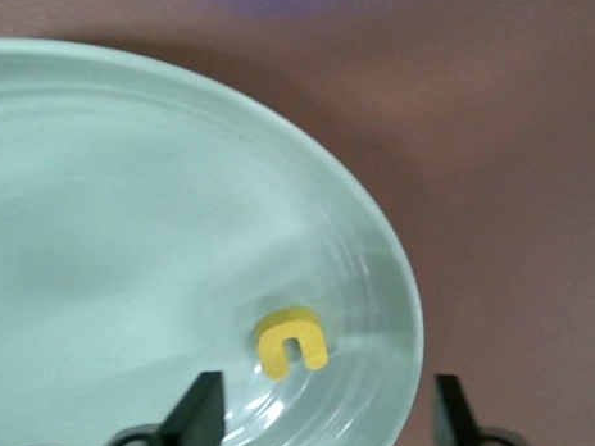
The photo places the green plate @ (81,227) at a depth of 148 mm.
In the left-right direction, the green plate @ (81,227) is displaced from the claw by 74 mm to the left.
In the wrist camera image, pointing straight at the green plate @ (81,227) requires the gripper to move up.
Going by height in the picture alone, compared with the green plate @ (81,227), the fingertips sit lower.
